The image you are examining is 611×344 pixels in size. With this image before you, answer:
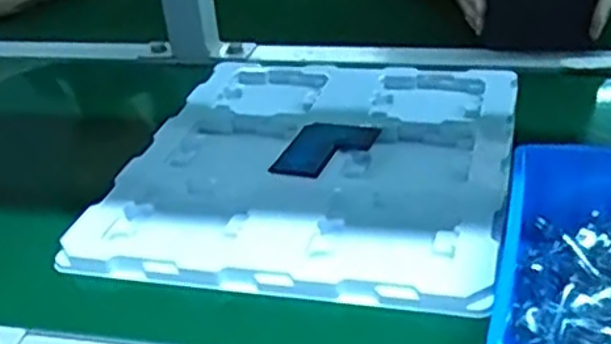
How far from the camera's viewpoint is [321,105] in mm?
696

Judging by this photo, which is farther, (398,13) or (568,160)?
(398,13)

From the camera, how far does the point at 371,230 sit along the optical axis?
0.536 meters

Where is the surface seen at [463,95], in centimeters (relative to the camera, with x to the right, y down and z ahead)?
(13.6, -6.6, 69.7)

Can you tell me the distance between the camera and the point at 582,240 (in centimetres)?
44.8

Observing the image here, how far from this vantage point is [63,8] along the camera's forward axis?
106.5 centimetres

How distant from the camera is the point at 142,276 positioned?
0.510m

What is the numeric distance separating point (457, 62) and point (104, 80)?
0.802 m

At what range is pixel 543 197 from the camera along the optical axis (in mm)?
491

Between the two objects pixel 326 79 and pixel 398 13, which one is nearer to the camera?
pixel 326 79

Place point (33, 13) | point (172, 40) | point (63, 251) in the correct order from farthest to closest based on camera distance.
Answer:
point (33, 13), point (172, 40), point (63, 251)

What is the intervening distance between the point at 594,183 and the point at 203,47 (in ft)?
1.553

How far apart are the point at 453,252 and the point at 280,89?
31.8 cm

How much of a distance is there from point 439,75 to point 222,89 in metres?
0.198

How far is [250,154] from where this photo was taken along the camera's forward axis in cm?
65.2

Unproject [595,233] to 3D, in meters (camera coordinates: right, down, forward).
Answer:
(0.165, 0.035, 0.454)

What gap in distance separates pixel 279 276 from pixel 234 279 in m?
0.029

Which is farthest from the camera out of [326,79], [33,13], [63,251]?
[33,13]

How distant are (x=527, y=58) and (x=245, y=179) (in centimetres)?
30.9

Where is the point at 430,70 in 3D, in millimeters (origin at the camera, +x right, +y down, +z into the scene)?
(115, -94, 746)

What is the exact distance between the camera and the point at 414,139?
0.640 m

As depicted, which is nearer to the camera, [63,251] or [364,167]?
[63,251]

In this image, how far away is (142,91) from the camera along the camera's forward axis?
1411 millimetres
